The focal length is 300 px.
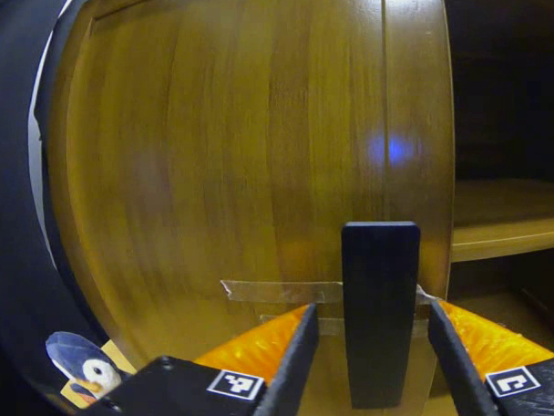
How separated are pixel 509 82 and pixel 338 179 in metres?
0.463

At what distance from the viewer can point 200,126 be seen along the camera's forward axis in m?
0.140

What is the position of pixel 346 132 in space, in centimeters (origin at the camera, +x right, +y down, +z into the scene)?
(3.0, -3.8, 12.3)

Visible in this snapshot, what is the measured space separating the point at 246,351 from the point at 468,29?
395mm

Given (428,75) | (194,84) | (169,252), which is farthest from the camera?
(169,252)

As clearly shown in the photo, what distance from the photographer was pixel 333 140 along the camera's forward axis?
12.5 cm

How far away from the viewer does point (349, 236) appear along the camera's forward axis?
0.111m

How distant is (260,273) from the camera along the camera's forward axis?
0.152 meters

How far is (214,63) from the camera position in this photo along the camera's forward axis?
0.428 feet

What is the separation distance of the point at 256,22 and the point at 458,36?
0.300 metres

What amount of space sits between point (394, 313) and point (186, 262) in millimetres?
115

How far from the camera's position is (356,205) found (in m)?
0.129

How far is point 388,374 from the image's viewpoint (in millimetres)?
123

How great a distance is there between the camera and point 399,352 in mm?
117

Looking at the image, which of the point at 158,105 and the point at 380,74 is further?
the point at 158,105

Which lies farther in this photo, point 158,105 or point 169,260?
point 169,260

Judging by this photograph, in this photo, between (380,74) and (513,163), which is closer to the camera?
(380,74)

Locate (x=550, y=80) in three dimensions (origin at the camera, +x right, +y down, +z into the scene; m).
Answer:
(0.381, -0.211, 0.241)

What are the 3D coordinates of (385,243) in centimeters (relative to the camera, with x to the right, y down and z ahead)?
(4.1, 1.6, 10.7)

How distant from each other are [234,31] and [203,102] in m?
0.044

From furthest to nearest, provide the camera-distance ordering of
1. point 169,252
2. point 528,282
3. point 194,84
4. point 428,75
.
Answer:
point 528,282
point 169,252
point 194,84
point 428,75

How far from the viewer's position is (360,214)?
130 mm

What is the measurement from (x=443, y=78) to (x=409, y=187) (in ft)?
0.198
